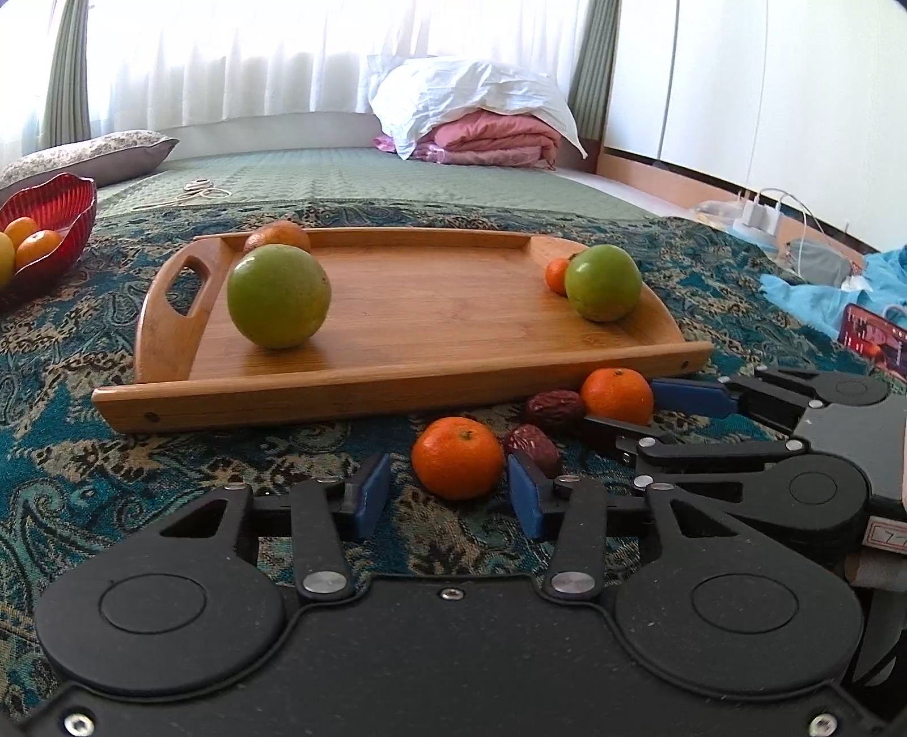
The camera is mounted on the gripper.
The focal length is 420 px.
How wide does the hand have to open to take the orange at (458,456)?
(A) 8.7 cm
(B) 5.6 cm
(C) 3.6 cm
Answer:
(C)
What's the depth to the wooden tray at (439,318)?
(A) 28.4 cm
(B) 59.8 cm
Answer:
(A)
